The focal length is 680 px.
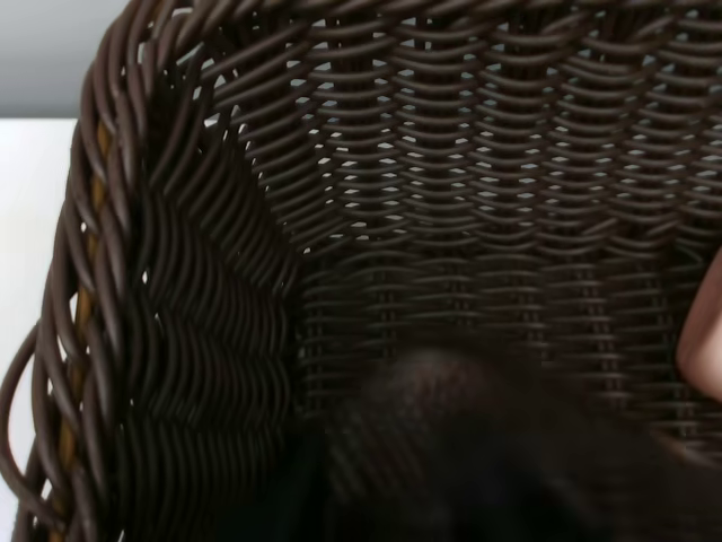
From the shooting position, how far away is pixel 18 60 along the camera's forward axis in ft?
0.762

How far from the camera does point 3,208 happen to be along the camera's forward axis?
201 mm

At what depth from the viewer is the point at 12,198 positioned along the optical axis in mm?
203

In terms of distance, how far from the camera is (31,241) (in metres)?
0.198
